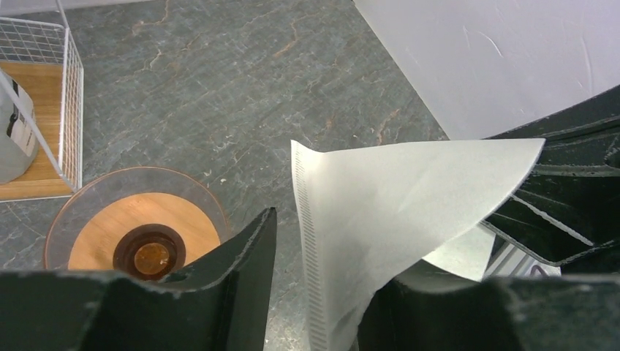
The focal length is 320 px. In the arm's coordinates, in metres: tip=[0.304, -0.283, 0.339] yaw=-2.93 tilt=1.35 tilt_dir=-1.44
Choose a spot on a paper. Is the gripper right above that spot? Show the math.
Paper: at (390, 199)
Spot straight below the gripper: (311, 215)
Error right in the image ~ 0.014 m
Error up in the image ~ -0.005 m (measured in the arm's xy plane; from this camera angle, the point appears above the landing spot)
Image right, in the arm's axes = (cos(yaw), sin(yaw)) = (cos(-2.93), sin(-2.93)) = (-0.978, -0.210)
Image up, in the arm's axes = (-sin(yaw), cos(yaw)) = (0.210, -0.978)
Move = error right * image right + error up * image up = 0.014 * (-0.978, -0.210) + (-0.005) * (0.210, -0.978) = (-0.015, 0.002) m
New position = tip + move = (0.304, -0.283) + (-0.015, 0.002) = (0.289, -0.281) m
Distance to move = sqrt((-0.015)**2 + 0.002**2) = 0.015 m
Lined up (within 0.02 m)? 0.015 < 0.02, so yes
